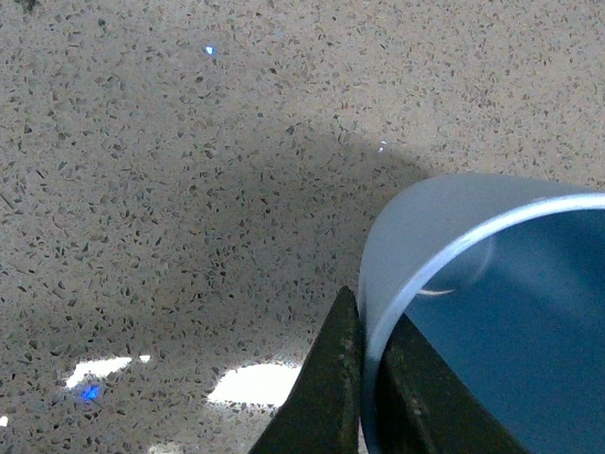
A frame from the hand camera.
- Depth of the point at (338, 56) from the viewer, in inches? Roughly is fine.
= 7
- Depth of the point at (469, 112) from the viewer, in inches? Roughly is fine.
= 8
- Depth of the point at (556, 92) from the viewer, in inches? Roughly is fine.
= 9
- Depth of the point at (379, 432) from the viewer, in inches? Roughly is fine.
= 3
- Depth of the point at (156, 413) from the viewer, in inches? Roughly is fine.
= 6
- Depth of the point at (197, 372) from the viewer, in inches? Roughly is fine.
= 6
